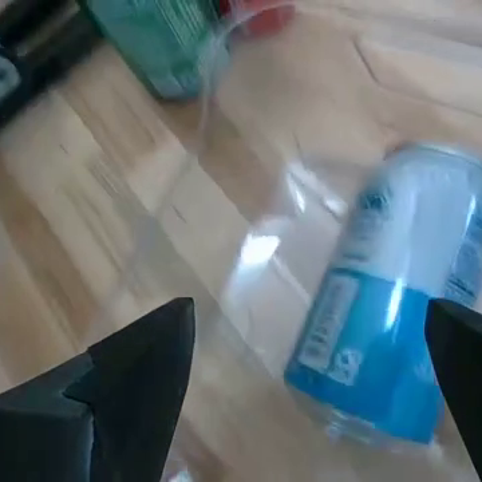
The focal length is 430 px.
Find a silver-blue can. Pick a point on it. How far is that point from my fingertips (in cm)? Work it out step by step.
Where the fingertips would meet: at (309, 316), depth ≈ 10.9 cm
Silver-blue can: at (403, 295), depth ≈ 16.5 cm
Forward = object depth − fingertip depth = 16.5 − 10.9 = 5.6 cm
Right of the fingertips ≈ 4.1 cm
Down from the fingertips ≈ 0.1 cm
Distance = √(forward² + right² + down²) = √(5.6² + 4.1² + 0.1²) = 6.9 cm
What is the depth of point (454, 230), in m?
0.173
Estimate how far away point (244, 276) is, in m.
0.245
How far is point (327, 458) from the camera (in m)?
0.213
